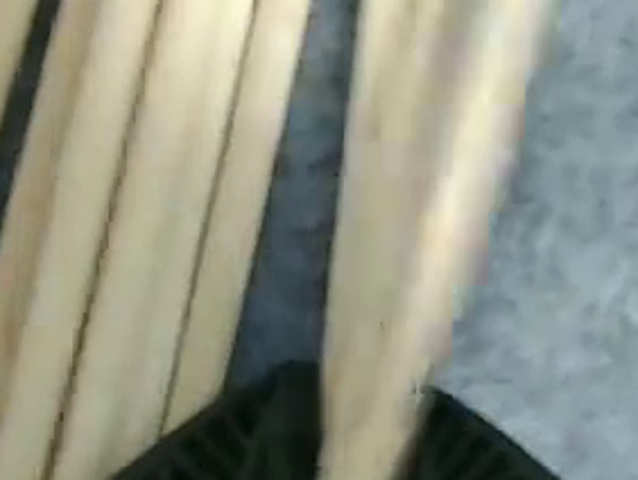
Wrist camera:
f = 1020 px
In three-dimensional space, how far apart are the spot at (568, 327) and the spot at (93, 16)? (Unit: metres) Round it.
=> 0.07m
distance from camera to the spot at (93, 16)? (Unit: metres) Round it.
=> 0.12m
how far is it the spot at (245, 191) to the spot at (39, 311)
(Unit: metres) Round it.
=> 0.03m
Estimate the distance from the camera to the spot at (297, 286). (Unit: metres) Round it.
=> 0.12m
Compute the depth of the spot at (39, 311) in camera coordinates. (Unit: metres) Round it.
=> 0.12m
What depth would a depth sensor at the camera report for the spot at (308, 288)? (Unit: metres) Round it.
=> 0.12m
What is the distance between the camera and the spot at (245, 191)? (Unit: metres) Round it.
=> 0.12m
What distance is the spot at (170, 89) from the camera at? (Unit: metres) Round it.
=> 0.12m
